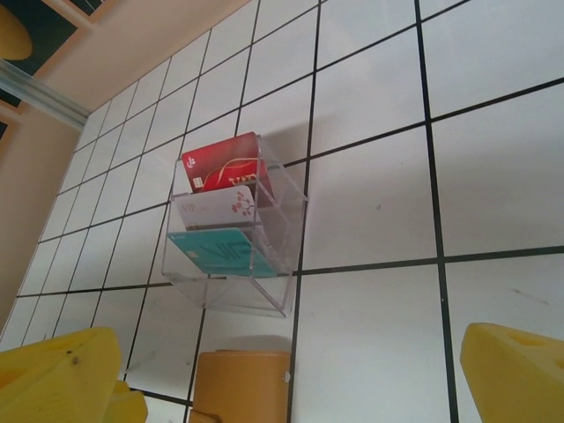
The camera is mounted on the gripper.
What left/right and up/down correction puts the card holder at (240, 383) dead ahead of the jaws in inches? Write numbers in words.
Left one inch, down five inches.
Find the left/right offset of the white card at (216, 209) relative to the tips of the gripper. Measure in inches. Write numbers in words.
Left two inches.
In which direction and by how much should the end effector translate sideways to align with the red card at (225, 164) in inches? Write numbers in words.
Left two inches.
if the hand moves 2 inches straight ahead, does it still fall short of the card holder at (240, 383)
Yes.
if the hand moves 3 inches straight ahead, does it still fall short of the red card at (225, 164)
Yes.
